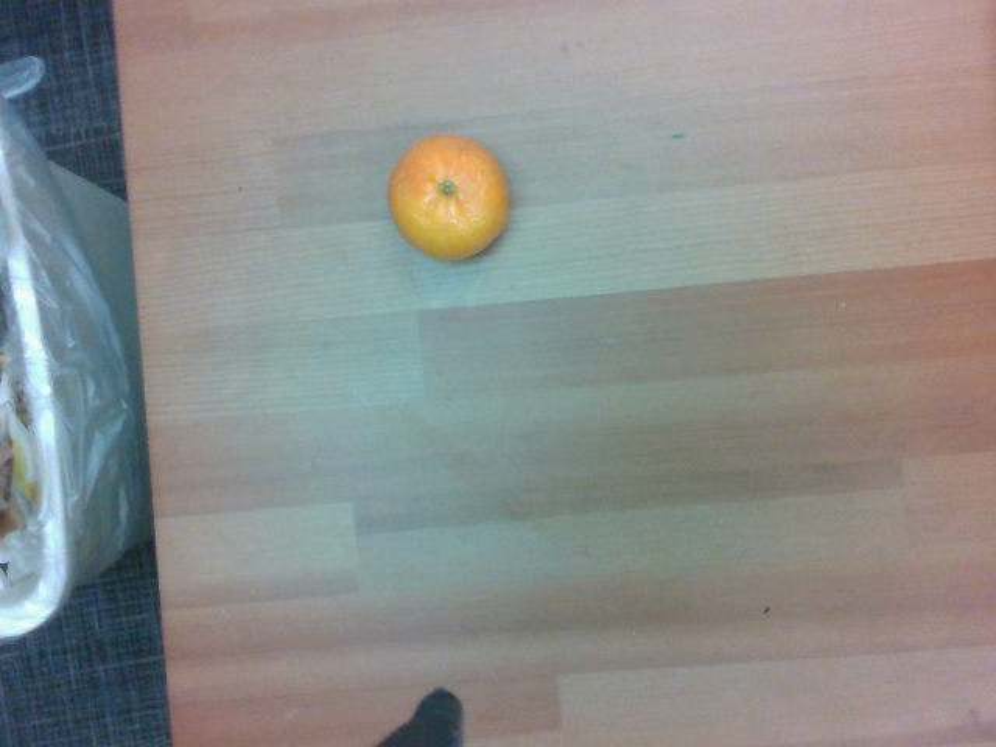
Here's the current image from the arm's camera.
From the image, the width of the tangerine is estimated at 2.0 in.
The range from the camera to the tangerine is 15.4 in.
